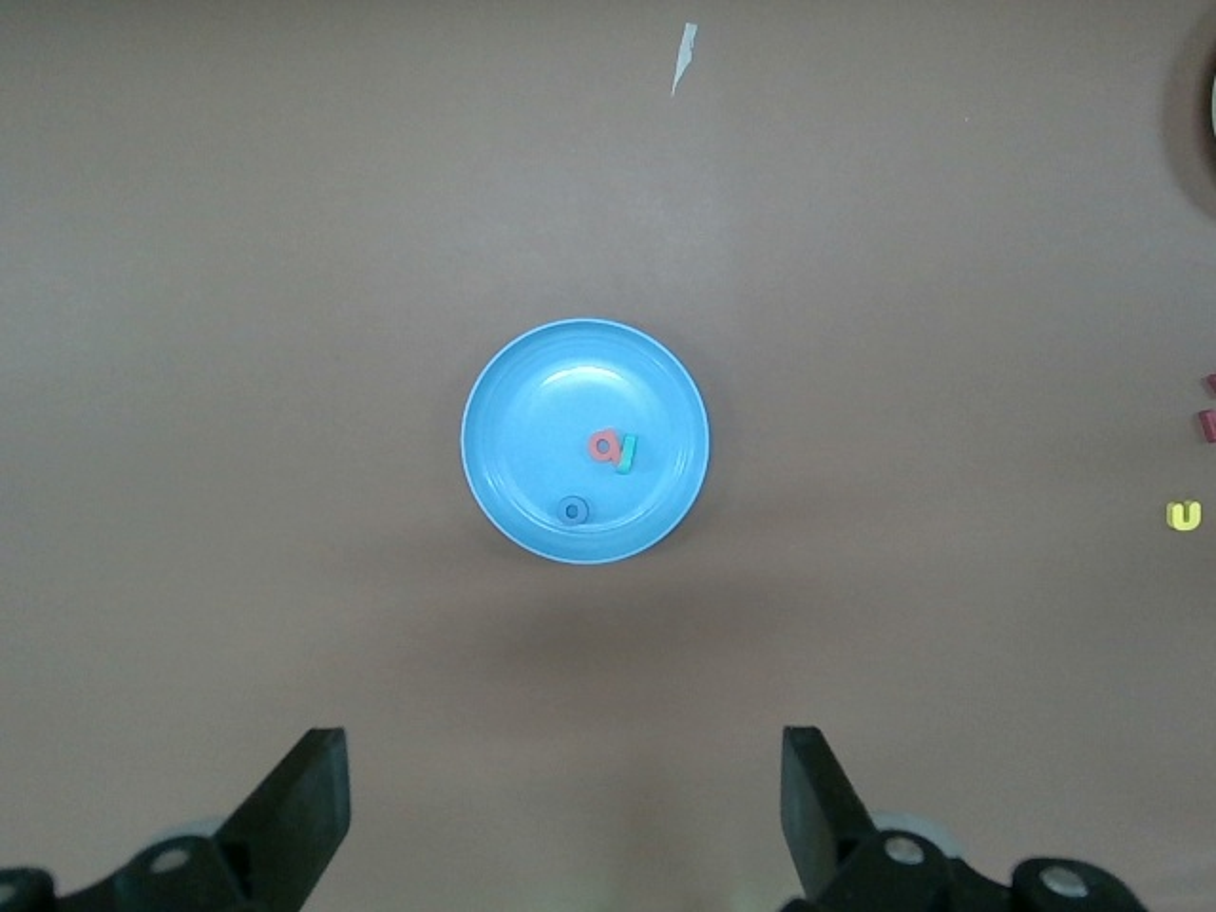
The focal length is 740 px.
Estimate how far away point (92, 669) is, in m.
0.64
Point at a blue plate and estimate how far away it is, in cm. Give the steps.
Pixel: (584, 436)
Edges: (462, 441), (709, 441)
Size in the image = 709 - 462 = 247 px
Actual size ~ 19.8 cm
Distance = focal length * actual size / size in the image = 740 * 19.8 / 247 = 59.3 cm
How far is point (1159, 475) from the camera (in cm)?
61.7
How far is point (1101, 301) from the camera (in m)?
0.59
